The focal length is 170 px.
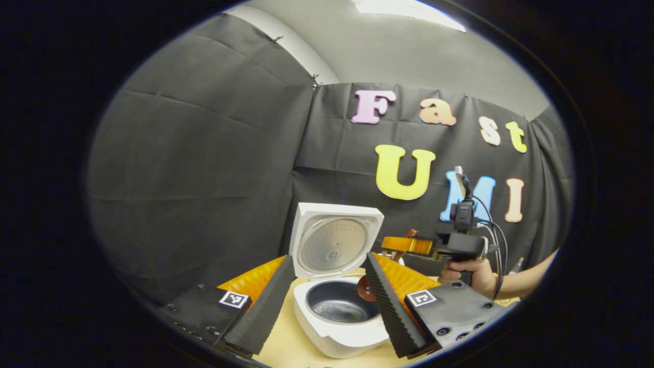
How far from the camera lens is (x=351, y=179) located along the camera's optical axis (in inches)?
37.76

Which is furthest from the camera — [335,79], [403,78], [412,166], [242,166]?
[335,79]

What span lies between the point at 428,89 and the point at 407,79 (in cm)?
165.4

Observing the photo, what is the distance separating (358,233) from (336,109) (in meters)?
1.020

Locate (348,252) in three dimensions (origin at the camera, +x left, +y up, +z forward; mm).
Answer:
(-57, -211, 437)

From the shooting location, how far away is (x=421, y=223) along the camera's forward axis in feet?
2.594

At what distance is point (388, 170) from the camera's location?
89.0 centimetres

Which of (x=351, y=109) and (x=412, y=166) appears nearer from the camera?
(x=412, y=166)

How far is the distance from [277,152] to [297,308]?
88.4cm

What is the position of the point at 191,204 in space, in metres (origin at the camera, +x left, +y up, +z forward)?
(0.565, -0.078, 0.491)

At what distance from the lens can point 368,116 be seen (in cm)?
98.9

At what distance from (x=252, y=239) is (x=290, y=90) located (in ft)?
3.622

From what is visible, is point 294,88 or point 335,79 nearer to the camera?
point 294,88

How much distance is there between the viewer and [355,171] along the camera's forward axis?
0.958 meters

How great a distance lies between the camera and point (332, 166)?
100.6 centimetres

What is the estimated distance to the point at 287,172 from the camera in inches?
39.91

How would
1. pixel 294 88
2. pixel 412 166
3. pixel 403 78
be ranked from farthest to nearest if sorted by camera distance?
1. pixel 403 78
2. pixel 294 88
3. pixel 412 166

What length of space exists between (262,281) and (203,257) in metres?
0.743

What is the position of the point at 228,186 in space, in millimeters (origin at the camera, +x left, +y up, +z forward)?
(468, 9, 656)

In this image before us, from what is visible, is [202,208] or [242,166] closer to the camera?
[202,208]

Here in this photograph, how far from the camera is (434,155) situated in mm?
796

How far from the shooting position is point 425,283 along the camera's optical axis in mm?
78

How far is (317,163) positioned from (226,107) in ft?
2.196
